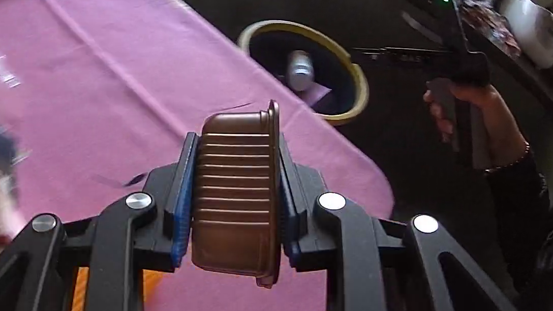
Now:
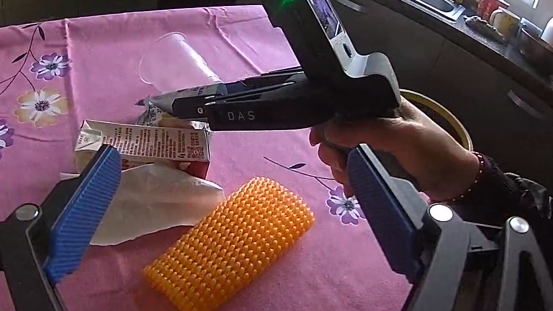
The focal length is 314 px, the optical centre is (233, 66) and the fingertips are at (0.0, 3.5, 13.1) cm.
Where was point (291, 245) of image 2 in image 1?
[148, 299]
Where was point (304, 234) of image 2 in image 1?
[158, 281]
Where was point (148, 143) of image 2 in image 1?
out of view
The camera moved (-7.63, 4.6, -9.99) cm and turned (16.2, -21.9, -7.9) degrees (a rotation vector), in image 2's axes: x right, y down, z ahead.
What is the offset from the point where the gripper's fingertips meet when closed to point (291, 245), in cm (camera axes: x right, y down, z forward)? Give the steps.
In image 1: (148, 299)
Lens distortion: too large to triangulate
Depth by eye ≈ 23.5 cm
Right of the camera ≈ 5.1 cm
Down from the camera ≈ 15.5 cm
From the fingertips = (right, down, depth) - fingertips = (5.1, 15.5, 23.5) - (0.0, 3.5, 13.1) = (5.1, 12.0, 10.4) cm
Between the fingers? no
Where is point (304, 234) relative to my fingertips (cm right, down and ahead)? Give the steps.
In image 1: (158, 281)
Lens distortion: too large to triangulate
Depth by eye ≈ 23.0 cm
Right of the camera ≈ 5.9 cm
Down from the camera ≈ 14.0 cm
From the fingertips = (right, down, depth) - fingertips = (5.9, 14.0, 23.0) - (0.0, 3.5, 13.1) = (5.9, 10.5, 9.9) cm
Between the fingers? no
